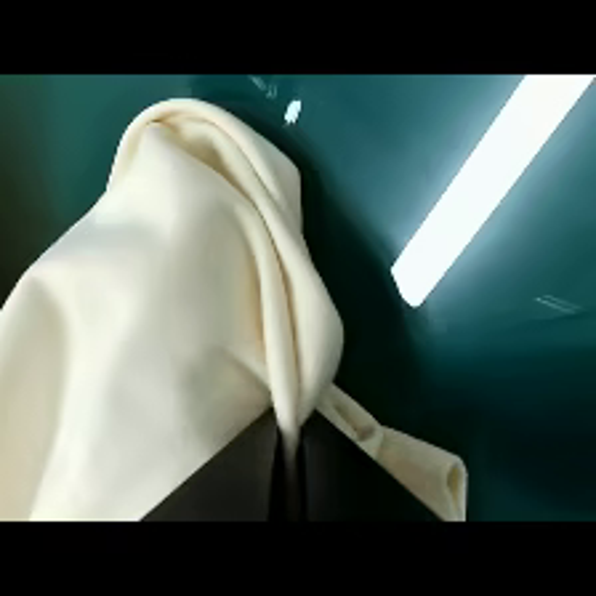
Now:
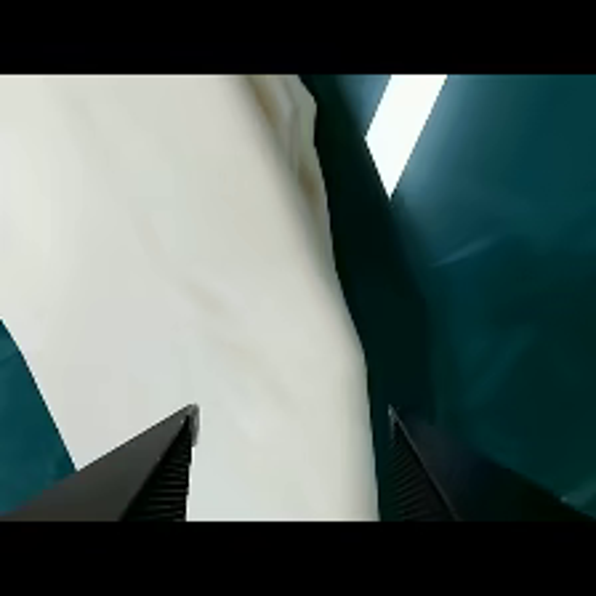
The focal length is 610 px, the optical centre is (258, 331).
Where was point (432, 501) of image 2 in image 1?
on the gripper
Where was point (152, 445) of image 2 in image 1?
on the gripper
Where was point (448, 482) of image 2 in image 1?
on the gripper
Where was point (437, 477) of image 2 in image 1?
on the gripper
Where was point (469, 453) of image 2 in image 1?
on the gripper
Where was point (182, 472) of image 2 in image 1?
on the gripper
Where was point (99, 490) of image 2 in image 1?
on the gripper
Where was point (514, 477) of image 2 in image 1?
on the gripper
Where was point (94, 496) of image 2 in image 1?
on the gripper
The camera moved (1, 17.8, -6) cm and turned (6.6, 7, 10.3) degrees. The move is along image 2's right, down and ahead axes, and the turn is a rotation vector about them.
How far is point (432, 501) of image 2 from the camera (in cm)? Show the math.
Same point in image 1: it moves with the camera, so can't triangulate
Depth by eye ≈ 13.9 cm
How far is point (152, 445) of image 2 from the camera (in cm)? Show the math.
Same point in image 1: it moves with the camera, so can't triangulate
Depth by eye ≈ 13.6 cm
